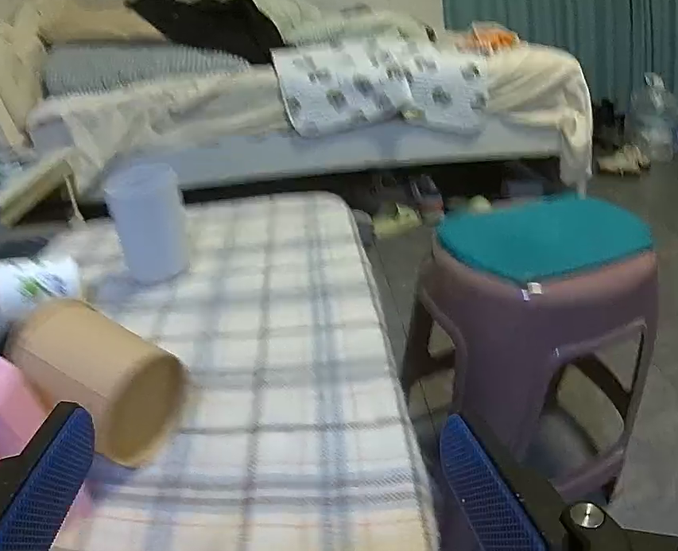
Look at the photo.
depth order pixel x=461, y=131 vs pixel x=306, y=204 - farther: pixel x=461, y=131
farther from lens, pixel x=369, y=509 or pixel x=202, y=315: pixel x=202, y=315
pixel x=306, y=204 to pixel x=242, y=448 dist: 15.3 in
pixel x=577, y=125 depth estimate: 59.3 in
closer: pixel x=425, y=201 or pixel x=242, y=448: pixel x=242, y=448
3D dist pixel x=461, y=131 to pixel x=577, y=125: 17.3 in
